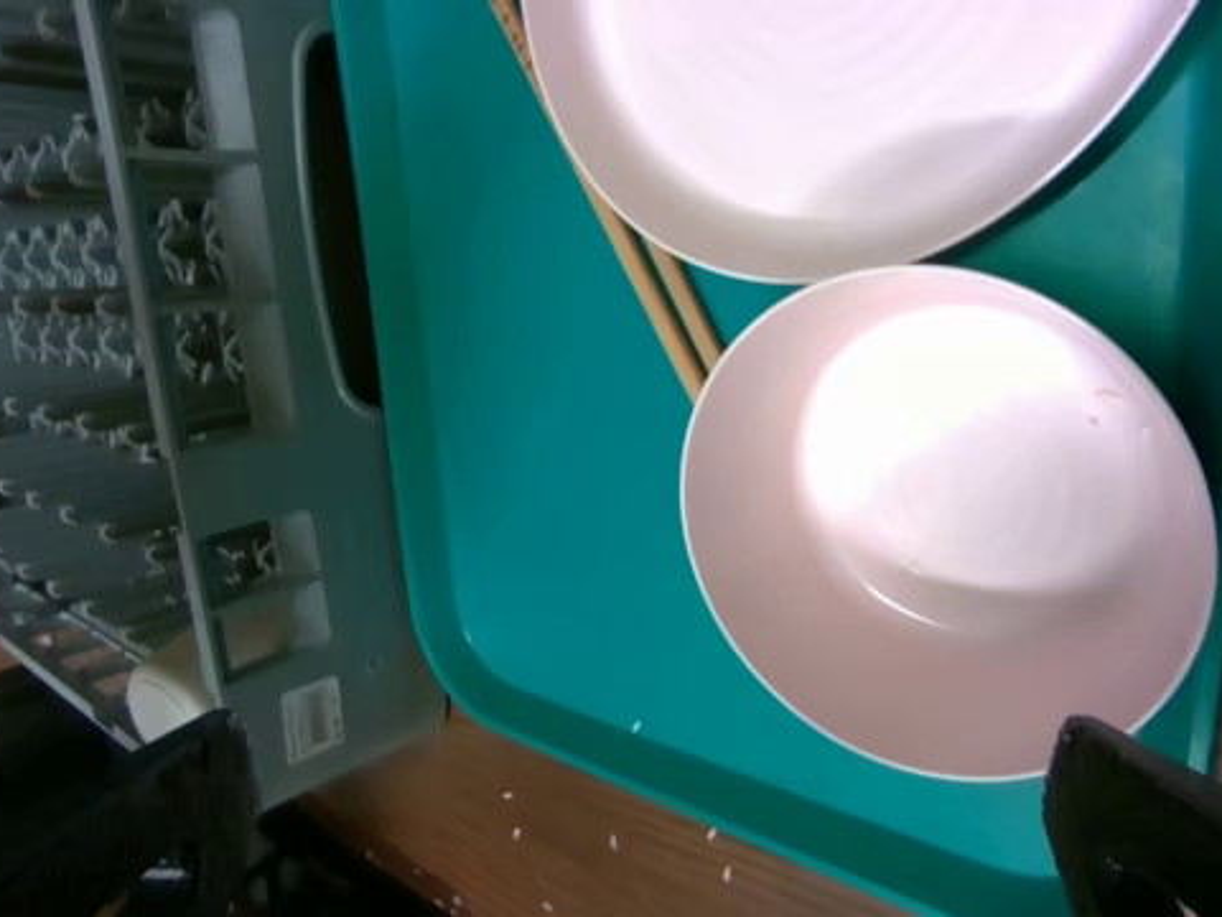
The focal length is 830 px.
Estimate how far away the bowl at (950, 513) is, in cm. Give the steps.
Actual size ≈ 12.1 cm
Edges: (720, 624), (1173, 415)
Apparent size = sqrt((1173 - 720)^2 + (624 - 415)^2) = 499 px
Distance from the camera = focal length * actual size / apparent size = 830 * 12.1 / 499 = 20.1 cm
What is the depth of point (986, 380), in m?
0.207
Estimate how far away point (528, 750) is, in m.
0.374
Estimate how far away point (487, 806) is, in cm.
40.4
